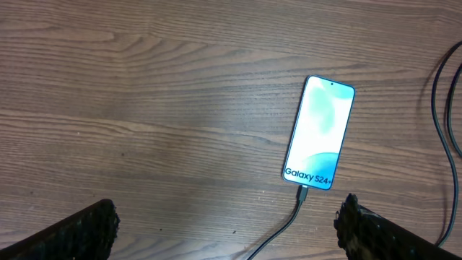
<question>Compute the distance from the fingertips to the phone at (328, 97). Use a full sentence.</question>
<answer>From the end effector fingertips to the phone it is 294 millimeters.</answer>
